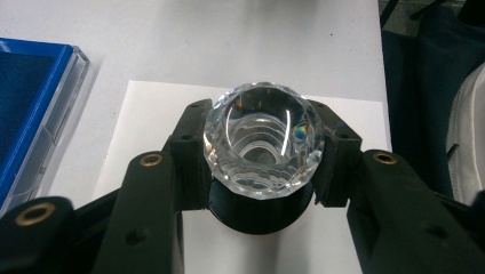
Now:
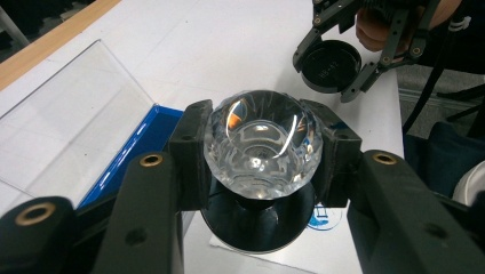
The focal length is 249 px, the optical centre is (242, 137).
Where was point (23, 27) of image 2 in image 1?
out of view
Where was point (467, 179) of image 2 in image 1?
[473, 85]
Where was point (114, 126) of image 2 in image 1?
out of view
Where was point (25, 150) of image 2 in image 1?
out of view
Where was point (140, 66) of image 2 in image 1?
out of view
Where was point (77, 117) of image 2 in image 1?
out of view
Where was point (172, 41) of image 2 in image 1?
out of view
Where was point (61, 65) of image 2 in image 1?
out of view
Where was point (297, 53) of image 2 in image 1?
out of view
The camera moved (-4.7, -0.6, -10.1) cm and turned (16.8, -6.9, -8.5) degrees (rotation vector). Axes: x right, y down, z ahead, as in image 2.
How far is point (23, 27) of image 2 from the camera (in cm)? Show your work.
Same point in image 1: out of view, so can't triangulate
Depth by eye ≈ 167.2 cm
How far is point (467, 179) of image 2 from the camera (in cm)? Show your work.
Same point in image 1: (473, 85)
Lens distortion: small
With the camera's turn undone = (473, 85) rotated by (-16.8, 6.9, 8.5) degrees = (537, 198)
Shift in x = 537 − 467 = 70 px
Pixels from centre = 537 − 242 = 295 px
Depth = (focal length × move right − pixels from centre × move ahead) ÷ shift = (249 × (-4.7) − 295 × (-10.1)) ÷ 70 = (-1170.3 − (-2979.5)) ÷ 70 = 1809.2 ÷ 70 = 25.8 cm
